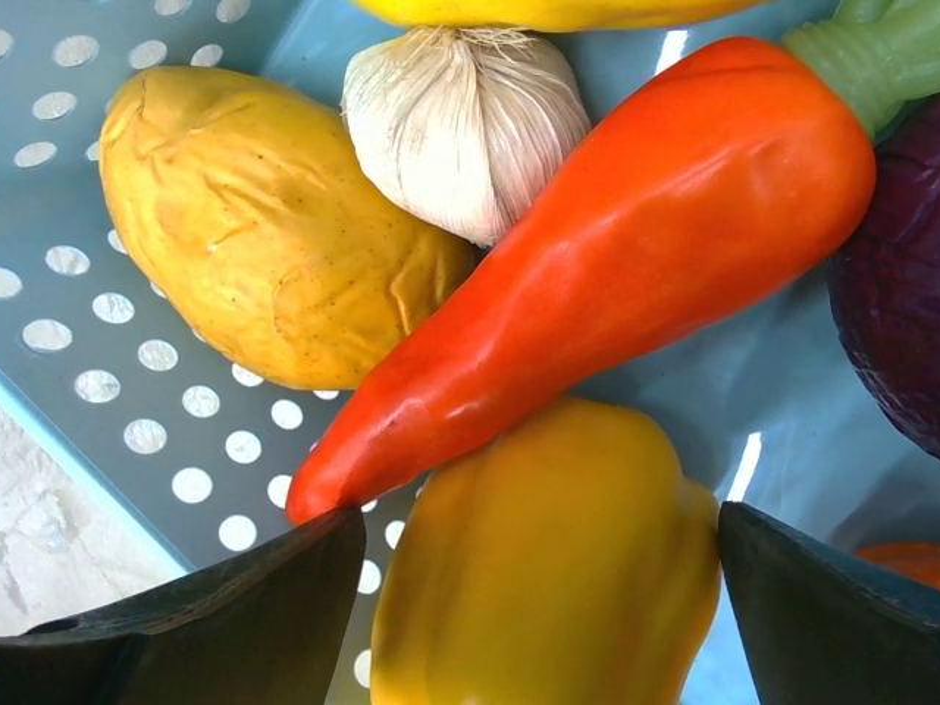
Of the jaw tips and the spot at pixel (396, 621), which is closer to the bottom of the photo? the spot at pixel (396, 621)
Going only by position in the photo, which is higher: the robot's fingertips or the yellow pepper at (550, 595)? the robot's fingertips
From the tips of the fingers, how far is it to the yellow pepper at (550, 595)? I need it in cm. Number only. 3.3
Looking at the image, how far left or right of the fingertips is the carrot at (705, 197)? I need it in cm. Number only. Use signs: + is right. +2.8
